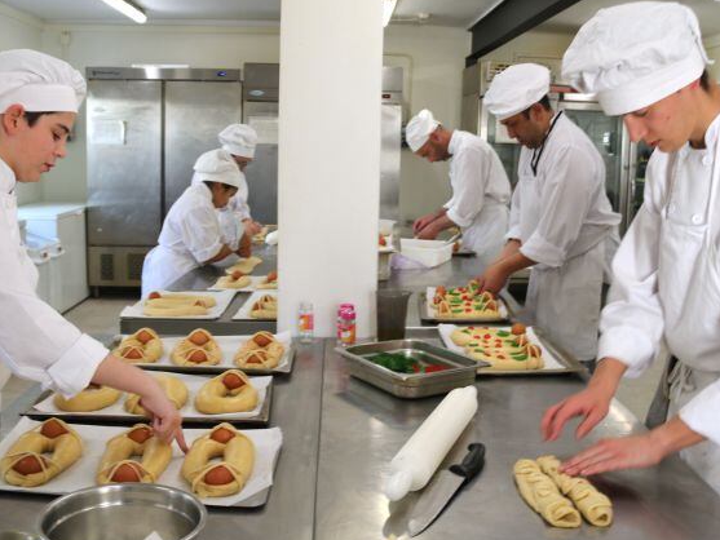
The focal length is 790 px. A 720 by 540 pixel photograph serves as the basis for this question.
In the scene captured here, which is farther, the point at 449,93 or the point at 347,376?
the point at 449,93

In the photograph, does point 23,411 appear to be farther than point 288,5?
No

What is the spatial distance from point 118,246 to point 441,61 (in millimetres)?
2956

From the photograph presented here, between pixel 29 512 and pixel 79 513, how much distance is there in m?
0.20

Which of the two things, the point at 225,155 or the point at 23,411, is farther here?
the point at 225,155

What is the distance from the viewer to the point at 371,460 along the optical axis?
159 centimetres

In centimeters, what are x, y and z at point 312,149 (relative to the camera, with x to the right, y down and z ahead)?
(-15, -38, 249)

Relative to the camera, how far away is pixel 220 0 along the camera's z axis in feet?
19.9

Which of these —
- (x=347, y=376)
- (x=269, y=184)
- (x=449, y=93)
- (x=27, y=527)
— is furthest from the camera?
(x=449, y=93)

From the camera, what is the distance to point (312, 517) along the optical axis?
4.42 feet

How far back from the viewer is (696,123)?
1658mm

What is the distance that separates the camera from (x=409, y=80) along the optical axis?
18.1 ft

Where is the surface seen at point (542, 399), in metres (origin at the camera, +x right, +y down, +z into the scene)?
(0.45, 0.32, 1.97)

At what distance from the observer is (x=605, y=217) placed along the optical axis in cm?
326

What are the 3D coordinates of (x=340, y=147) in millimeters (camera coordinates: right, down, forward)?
(-61, -384, 2492)

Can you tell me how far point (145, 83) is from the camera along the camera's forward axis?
6.27 meters

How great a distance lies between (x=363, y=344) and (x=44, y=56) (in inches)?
42.0

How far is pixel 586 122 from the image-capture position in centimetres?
762

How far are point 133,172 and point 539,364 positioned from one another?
4981mm

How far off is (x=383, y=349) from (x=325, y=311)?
0.43 meters

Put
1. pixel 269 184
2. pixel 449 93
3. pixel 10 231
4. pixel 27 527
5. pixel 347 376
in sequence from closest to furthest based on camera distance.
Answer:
pixel 27 527, pixel 10 231, pixel 347 376, pixel 269 184, pixel 449 93

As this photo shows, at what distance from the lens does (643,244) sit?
77.3 inches

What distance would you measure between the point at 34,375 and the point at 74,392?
3.2 inches
